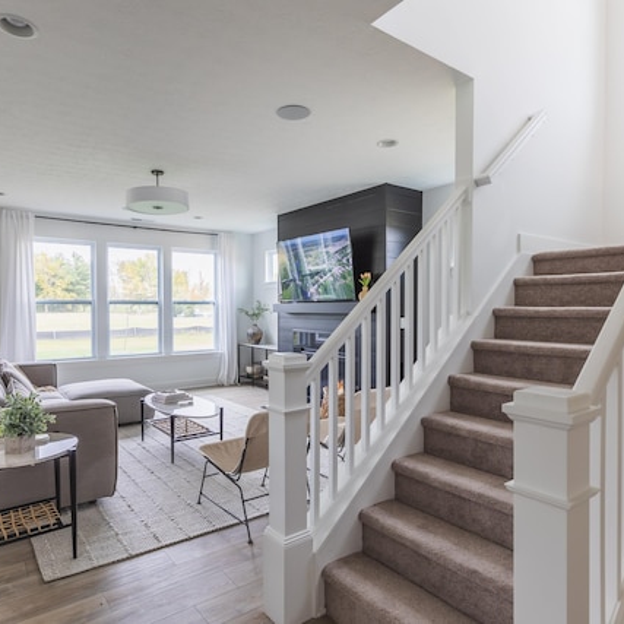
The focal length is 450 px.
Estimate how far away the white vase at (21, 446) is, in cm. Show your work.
Edge pixels: (4, 446), (35, 444)
Physical span ≈ 17.0 cm
Span in the image = √((35 − 4)² + (446 − 444)²) = 31 px
Depth = focal length × physical span ÷ span in the image = 450 × 17.0 ÷ 31 = 246.8 cm
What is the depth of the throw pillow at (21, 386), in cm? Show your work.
Edge pixels: (6, 387), (36, 391)
Physical span ≈ 26.4 cm
Span in the image = √((36 − 6)² + (391 − 387)²) = 30 px
Depth = focal length × physical span ÷ span in the image = 450 × 26.4 ÷ 30 = 396.0 cm
